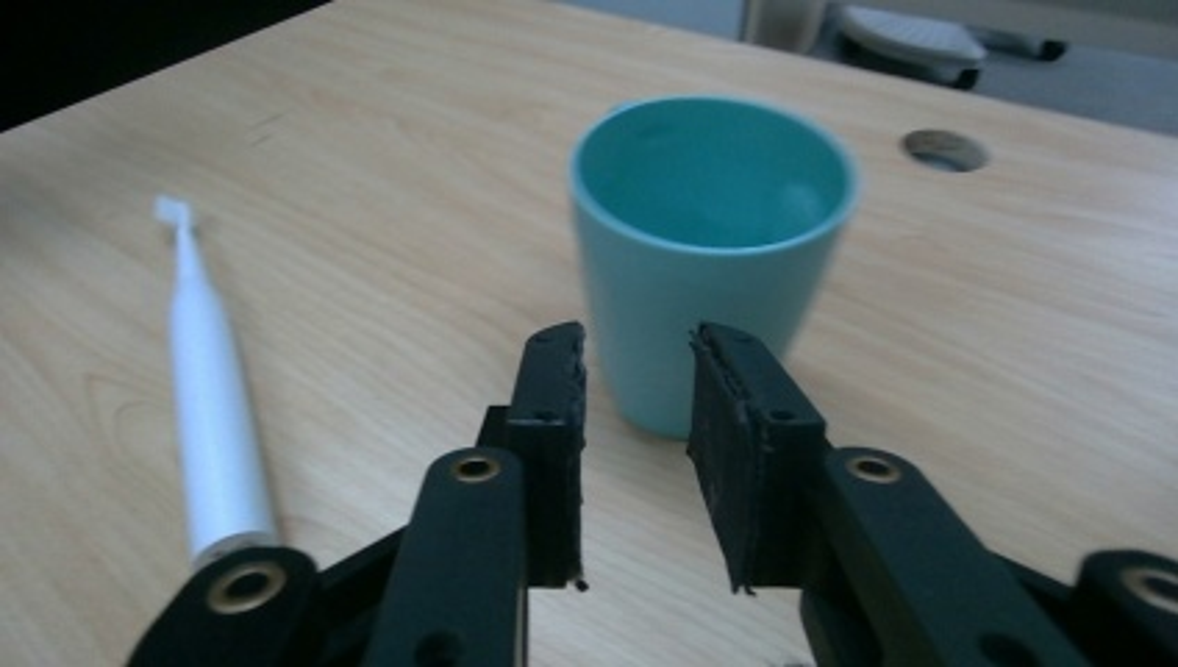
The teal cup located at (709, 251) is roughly 8 centimeters across.
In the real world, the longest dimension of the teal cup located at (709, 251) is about 12 centimeters.
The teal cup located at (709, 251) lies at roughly 16 centimeters from the camera.
